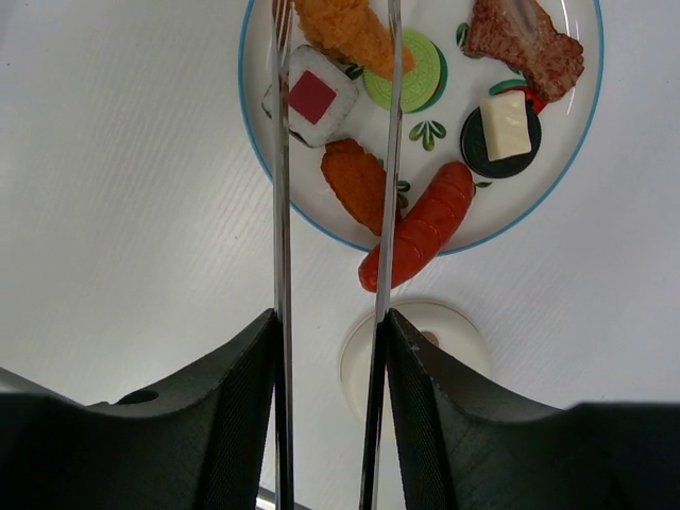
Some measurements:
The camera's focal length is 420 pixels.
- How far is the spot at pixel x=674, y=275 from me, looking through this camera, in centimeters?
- Roughly 29 centimeters.
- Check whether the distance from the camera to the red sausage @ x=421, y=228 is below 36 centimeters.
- yes
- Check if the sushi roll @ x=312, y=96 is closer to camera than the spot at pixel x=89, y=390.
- yes
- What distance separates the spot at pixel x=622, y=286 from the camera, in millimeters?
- Roughly 293 millimeters.
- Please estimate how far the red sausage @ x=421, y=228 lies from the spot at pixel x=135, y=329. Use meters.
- Roughly 0.21 meters.
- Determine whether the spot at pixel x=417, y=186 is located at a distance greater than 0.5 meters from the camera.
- no
